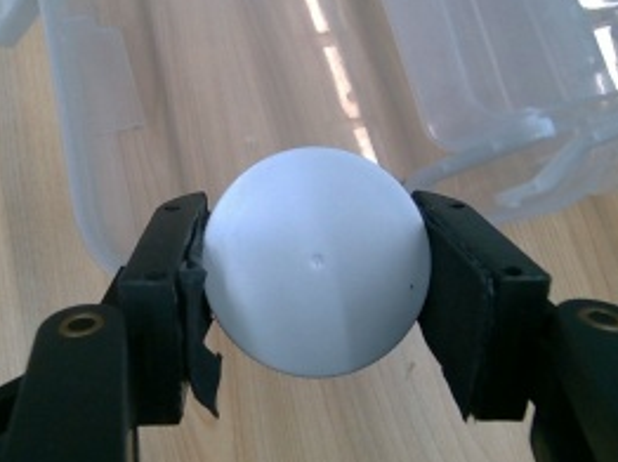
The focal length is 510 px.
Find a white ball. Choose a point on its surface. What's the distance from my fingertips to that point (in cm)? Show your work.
Where the fingertips would meet: pixel (306, 225), depth ≈ 11.2 cm
White ball: pixel (317, 246), depth ≈ 8.7 cm
Ahead = object depth - fingertip depth = 8.7 - 11.2 = -2.5 cm
Right of the fingertips ≈ 0.0 cm
Down from the fingertips ≈ 0.2 cm
Distance = √(ahead² + right² + down²) = √((-2.5)² + 0.0² + 0.2²) = 2.5 cm
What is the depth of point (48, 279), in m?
0.243
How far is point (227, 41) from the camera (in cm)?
28.7
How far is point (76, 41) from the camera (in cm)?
27.6
